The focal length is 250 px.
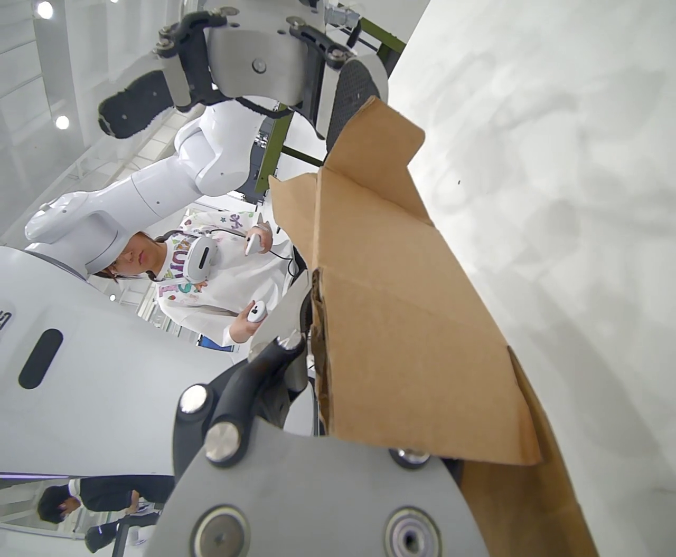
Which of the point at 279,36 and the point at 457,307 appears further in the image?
the point at 279,36

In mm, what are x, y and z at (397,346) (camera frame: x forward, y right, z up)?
(72, 18, -24)

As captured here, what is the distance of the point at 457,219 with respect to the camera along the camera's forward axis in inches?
10.57

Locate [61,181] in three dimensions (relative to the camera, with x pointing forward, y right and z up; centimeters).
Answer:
(407.8, -478.4, 143.6)

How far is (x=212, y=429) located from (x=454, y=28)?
19.64 inches

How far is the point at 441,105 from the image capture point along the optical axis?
0.329 m

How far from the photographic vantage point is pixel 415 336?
0.078m

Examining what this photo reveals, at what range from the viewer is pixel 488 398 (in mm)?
77

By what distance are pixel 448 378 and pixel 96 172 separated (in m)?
6.859

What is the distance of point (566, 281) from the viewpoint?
6.45 inches

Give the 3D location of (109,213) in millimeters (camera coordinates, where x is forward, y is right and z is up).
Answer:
(419, -390, 87)

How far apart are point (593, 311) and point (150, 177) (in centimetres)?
57.3

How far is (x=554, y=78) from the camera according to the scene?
0.193 meters

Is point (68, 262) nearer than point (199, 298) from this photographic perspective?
Yes

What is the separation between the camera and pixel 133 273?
0.780 meters

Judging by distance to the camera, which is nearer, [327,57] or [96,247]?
[327,57]

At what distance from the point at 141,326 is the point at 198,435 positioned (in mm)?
425

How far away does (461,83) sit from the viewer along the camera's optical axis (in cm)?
30.0

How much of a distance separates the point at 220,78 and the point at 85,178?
258.42 inches

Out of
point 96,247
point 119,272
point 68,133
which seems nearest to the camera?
point 96,247

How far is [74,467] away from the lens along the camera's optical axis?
0.892 ft

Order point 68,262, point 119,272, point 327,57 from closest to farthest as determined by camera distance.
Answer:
1. point 327,57
2. point 68,262
3. point 119,272

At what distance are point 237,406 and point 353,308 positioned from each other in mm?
40
